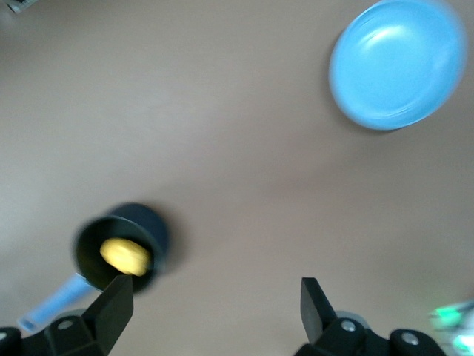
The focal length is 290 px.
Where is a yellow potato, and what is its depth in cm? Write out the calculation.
Pixel: (122, 254)
Edge pixels: (102, 244), (146, 266)
Apparent size = √((146 - 102)² + (266 - 244)²) = 49 px
Real size ≈ 10.1 cm
Distance from the camera = focal length · real size / apparent size = 290 · 10.1 / 49 = 59.8 cm
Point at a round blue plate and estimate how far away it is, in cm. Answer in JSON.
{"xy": [398, 58], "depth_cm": 47.3}
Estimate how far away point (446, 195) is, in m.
0.527
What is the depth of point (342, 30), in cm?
47.3
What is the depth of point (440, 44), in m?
0.457
